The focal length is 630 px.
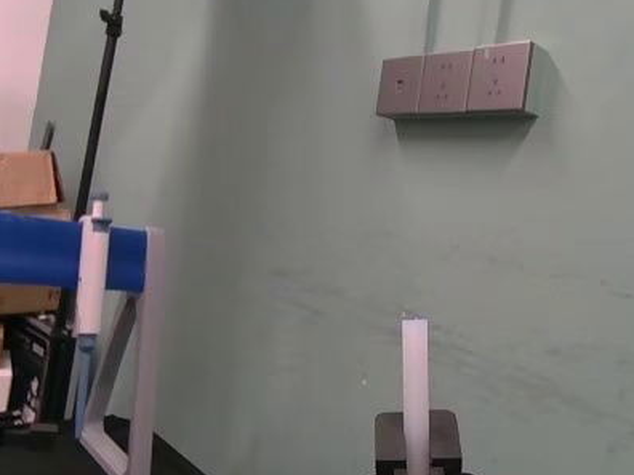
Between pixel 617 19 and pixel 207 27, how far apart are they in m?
1.009

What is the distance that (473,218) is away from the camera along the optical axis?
820 mm

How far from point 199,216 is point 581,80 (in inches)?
35.21

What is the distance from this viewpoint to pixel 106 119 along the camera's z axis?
189.5cm

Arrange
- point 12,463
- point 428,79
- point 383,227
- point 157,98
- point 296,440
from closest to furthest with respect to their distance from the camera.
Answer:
point 12,463, point 428,79, point 383,227, point 296,440, point 157,98

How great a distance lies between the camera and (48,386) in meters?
1.334

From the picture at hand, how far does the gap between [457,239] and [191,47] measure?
0.955m

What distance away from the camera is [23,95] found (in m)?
2.502

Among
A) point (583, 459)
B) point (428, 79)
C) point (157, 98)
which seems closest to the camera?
point (583, 459)

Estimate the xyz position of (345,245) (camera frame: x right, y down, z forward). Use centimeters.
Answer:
(4.6, 1.2, 101.2)

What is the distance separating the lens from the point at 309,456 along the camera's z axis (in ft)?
3.373

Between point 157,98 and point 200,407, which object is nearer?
point 200,407

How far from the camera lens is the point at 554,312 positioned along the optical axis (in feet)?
2.344

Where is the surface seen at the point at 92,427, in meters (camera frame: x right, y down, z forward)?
(-0.265, 0.226, 0.785)

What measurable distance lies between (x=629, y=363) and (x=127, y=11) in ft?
5.615

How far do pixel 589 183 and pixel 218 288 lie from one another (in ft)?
2.650

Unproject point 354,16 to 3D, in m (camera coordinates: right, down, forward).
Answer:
(0.064, -0.376, 1.053)

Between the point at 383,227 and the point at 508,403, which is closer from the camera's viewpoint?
the point at 508,403

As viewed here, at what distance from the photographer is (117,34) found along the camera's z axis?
1.140 metres

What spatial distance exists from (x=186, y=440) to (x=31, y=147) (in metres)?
1.636

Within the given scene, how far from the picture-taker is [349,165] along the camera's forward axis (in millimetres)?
1025

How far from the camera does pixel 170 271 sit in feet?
4.828

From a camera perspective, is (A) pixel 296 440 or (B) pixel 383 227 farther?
(A) pixel 296 440
